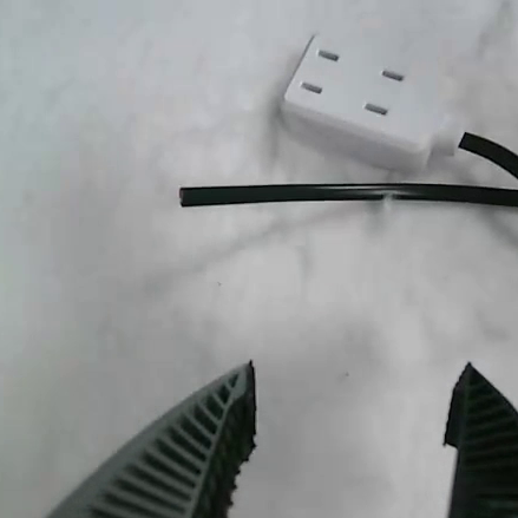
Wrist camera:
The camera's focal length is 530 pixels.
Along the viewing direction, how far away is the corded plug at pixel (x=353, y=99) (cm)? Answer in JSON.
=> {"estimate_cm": 15.8}
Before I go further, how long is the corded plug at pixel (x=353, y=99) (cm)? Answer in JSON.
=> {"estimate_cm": 5.3}
